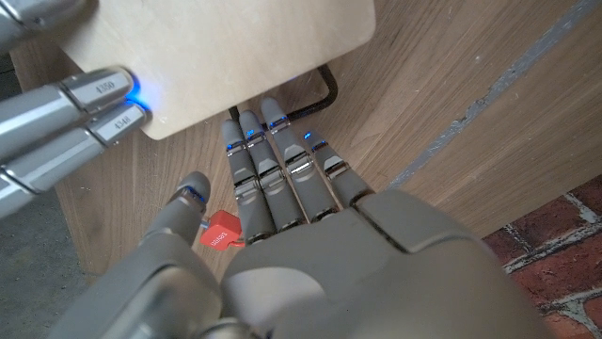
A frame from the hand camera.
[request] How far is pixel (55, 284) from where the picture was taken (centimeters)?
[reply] Roughly 57.9 cm
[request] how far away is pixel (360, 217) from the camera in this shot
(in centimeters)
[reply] Roughly 7.6 cm
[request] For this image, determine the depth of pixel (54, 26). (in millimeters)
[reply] Roughly 98 mm
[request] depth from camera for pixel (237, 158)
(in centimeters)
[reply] Roughly 13.4 cm
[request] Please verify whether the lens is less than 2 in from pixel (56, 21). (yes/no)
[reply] No
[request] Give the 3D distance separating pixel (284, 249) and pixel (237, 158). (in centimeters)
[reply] Roughly 7.8 cm
